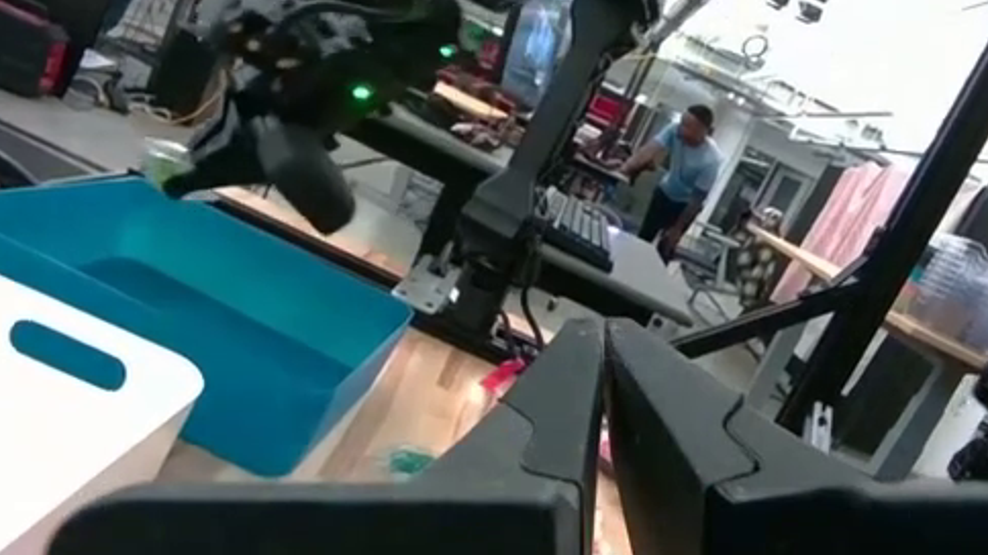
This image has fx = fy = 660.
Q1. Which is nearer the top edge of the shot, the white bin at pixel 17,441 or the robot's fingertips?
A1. The robot's fingertips are closer to the top edge than the white bin at pixel 17,441.

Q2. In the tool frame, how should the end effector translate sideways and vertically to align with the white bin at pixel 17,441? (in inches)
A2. You'd move 10.1 inches left and 5.6 inches down.

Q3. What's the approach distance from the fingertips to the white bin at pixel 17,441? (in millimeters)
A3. 158 millimeters in the pointing direction.

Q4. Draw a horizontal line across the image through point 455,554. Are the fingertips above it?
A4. Yes.

